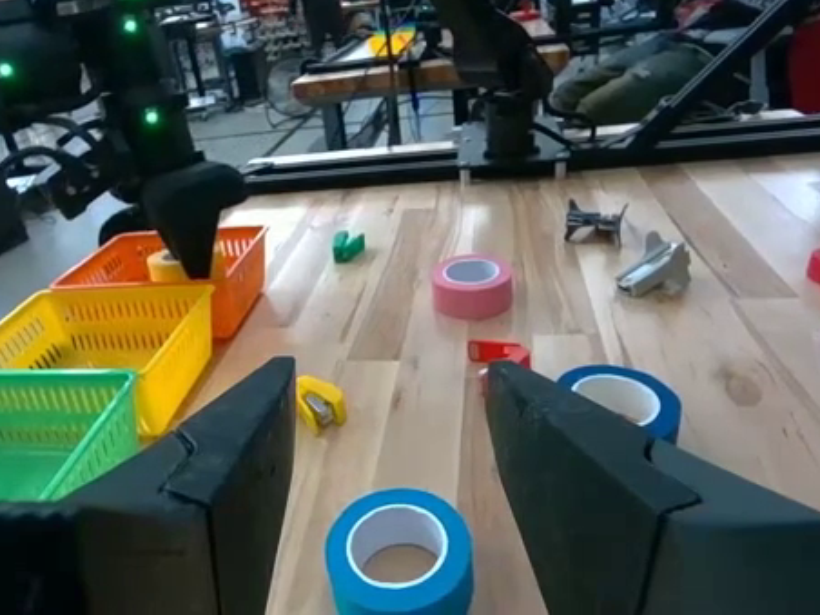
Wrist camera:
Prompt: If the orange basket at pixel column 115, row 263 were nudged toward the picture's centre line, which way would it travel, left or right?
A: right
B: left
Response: A

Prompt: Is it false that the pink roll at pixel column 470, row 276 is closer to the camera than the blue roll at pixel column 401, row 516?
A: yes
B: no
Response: A

